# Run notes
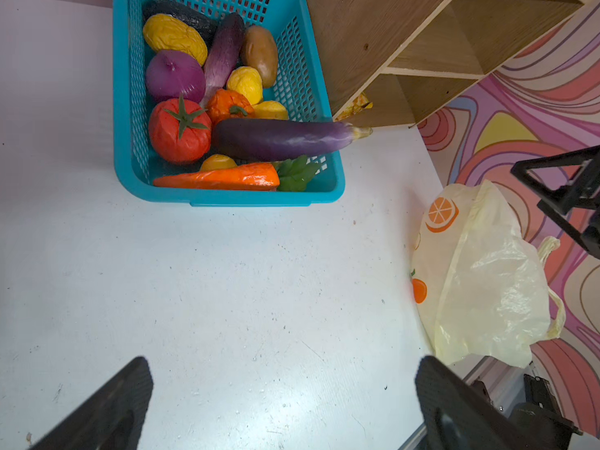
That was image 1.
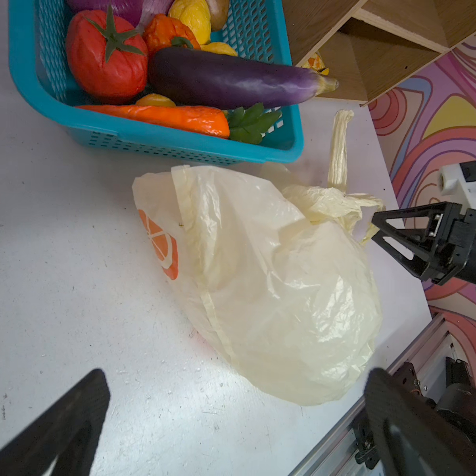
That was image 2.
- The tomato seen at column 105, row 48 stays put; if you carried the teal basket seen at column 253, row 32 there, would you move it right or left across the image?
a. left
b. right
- a
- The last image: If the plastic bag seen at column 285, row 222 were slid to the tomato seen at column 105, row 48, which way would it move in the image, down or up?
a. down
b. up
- b
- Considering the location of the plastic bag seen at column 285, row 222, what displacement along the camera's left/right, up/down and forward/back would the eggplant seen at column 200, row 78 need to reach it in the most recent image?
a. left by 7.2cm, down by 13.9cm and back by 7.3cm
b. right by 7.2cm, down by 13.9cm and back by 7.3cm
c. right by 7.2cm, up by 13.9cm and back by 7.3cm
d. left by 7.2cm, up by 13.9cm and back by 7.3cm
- b
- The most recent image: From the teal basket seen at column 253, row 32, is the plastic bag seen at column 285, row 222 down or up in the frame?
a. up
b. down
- b
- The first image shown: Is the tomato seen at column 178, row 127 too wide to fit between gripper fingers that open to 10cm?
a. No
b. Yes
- a
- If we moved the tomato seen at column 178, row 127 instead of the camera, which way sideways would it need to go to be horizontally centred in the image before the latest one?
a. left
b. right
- b
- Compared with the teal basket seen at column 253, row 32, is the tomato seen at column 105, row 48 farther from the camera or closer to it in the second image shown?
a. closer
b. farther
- a
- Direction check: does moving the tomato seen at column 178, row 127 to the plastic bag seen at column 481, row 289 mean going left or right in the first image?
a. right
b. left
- a
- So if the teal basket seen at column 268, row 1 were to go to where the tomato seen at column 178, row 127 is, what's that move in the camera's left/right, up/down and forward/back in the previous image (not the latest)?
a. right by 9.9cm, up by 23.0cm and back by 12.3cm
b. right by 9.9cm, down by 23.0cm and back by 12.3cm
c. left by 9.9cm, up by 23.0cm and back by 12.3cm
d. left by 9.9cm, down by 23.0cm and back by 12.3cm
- d
